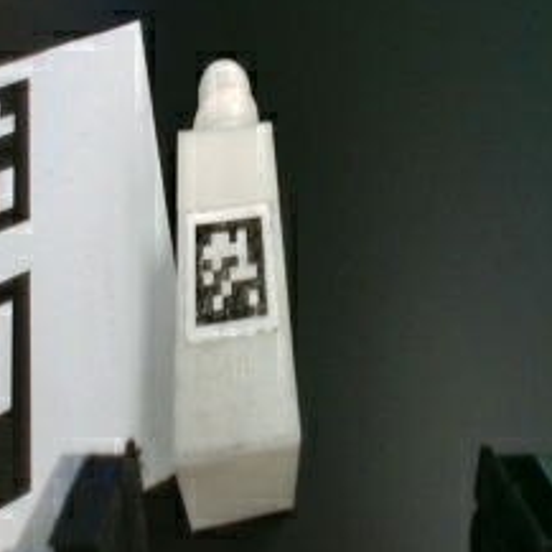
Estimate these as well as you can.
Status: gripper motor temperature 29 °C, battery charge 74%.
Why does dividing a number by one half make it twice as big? Dividing by one half asks how many halves fit in the number, and two halves fit in each whole.
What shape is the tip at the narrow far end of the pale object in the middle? a rounded knob
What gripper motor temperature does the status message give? 29 °C
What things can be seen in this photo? pale tagged block, white board, dark surface, gripper fingers
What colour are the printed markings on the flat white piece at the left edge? Black
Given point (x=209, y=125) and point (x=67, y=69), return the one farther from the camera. Point (x=67, y=69)
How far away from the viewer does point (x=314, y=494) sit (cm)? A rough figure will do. Around 12cm
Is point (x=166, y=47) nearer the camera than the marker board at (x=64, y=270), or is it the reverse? The marker board at (x=64, y=270)
